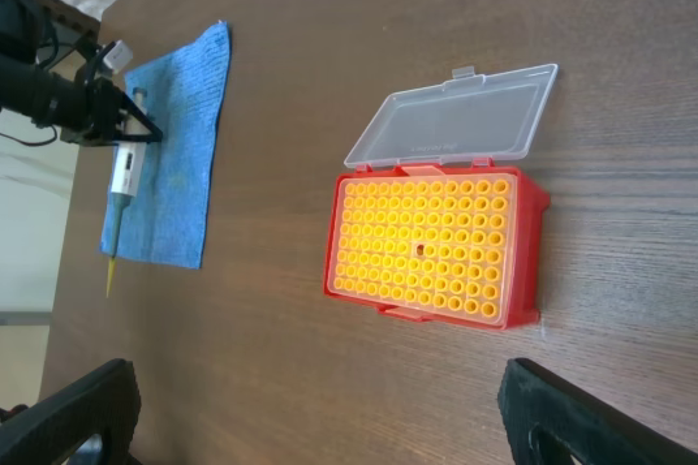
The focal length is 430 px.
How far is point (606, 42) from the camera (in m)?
0.247
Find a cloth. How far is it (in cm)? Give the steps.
Pixel: (182, 78)
Endpoints: (150, 262), (180, 49)
Span in pixels = sqrt((180 - 150)^2 + (262 - 49)^2) = 215 px
Real span ≈ 30.3 cm
Distance = focal length * real span / span in pixels = 430 * 30.3 / 215 = 60.6 cm
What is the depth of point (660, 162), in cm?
22.3
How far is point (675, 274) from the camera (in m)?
0.213
